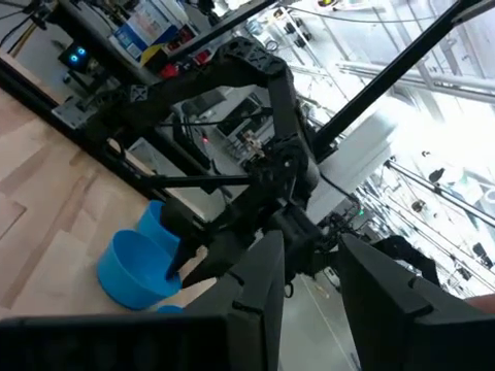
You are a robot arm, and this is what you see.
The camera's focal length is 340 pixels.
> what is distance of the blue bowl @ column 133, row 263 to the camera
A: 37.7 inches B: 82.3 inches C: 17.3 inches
C
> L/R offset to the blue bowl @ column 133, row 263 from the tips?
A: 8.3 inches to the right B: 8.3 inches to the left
B
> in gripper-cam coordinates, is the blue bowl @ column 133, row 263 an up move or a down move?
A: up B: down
B
